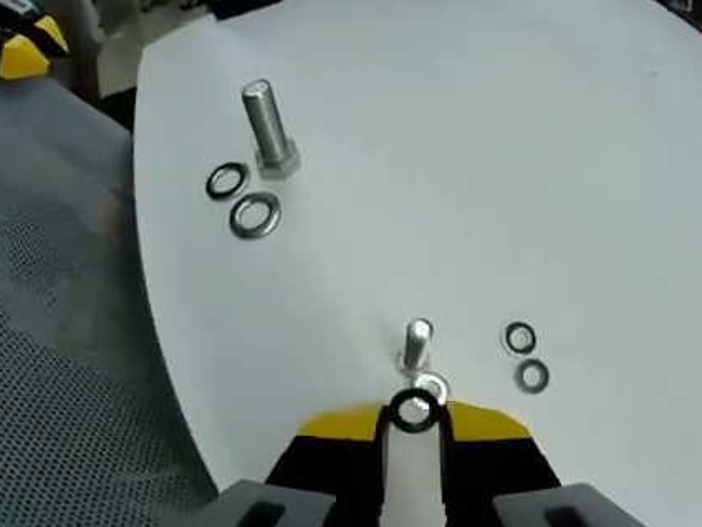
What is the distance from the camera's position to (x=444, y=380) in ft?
0.55

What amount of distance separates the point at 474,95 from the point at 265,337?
0.832ft

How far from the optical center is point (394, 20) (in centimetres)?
34.6

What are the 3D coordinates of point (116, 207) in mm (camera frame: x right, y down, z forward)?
(-215, -46, 263)

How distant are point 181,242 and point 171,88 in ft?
0.76

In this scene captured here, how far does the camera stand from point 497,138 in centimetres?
24.0

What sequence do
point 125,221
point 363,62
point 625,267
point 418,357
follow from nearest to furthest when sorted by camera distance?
point 418,357
point 625,267
point 125,221
point 363,62

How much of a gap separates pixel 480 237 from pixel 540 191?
6.3 cm

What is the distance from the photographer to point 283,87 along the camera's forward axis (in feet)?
0.97

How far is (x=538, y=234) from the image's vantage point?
0.20 meters

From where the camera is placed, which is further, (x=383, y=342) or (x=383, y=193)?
(x=383, y=193)

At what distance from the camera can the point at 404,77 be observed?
28.4cm

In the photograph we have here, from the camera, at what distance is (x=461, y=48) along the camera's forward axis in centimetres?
30.5

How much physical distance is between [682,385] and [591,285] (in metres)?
0.10

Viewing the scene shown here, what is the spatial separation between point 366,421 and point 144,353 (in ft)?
0.65

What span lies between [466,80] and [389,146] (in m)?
0.12

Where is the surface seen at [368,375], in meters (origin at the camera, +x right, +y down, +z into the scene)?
(0.008, 0.058, 0.175)

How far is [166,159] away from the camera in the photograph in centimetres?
27.1

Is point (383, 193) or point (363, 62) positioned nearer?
point (383, 193)

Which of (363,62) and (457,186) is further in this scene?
(363,62)

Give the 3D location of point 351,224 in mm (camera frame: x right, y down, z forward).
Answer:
(0, -24, 217)

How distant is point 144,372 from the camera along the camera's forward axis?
20.6 cm

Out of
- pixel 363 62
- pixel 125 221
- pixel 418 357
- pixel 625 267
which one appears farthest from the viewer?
pixel 363 62
